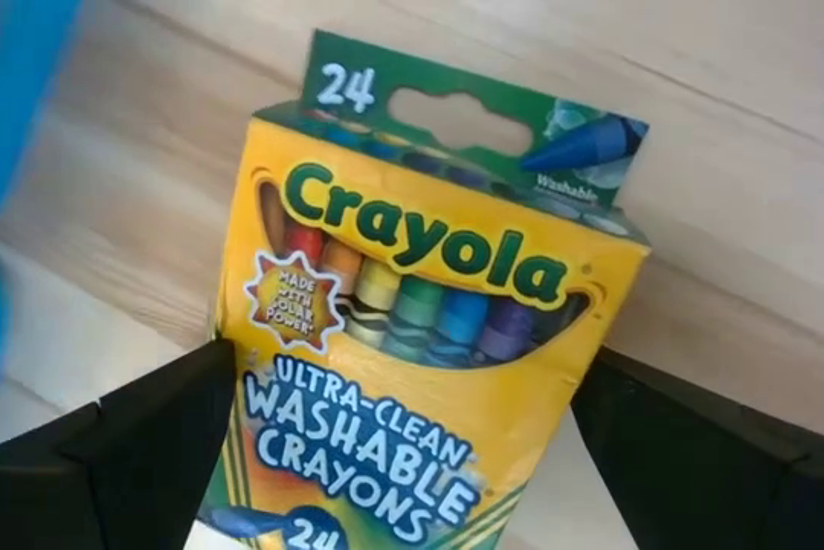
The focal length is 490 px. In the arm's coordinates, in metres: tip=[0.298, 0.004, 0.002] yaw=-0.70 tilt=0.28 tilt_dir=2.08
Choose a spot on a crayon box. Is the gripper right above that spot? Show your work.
Crayon box: pixel (421, 344)
Spot straight below the gripper: (405, 360)
Error right in the picture ≈ 0.005 m
Error up in the picture ≈ 0.011 m
Picture right, in the arm's axes = (cos(yaw), sin(yaw)) = (cos(-0.70), sin(-0.70)) = (0.765, -0.644)
Picture up, in the arm's axes = (-sin(yaw), cos(yaw)) = (0.644, 0.765)
Move = error right × picture right + error up × picture up = 0.005 × (0.765, -0.644) + 0.011 × (0.644, 0.765) = (0.011, 0.005) m
Target = tip + move = (0.298, 0.004) + (0.011, 0.005) = (0.309, 0.009) m
Distance to move = √(0.011² + 0.005²) = 0.012 m
Lined up (within 0.02 m)? 0.012 < 0.02, so yes
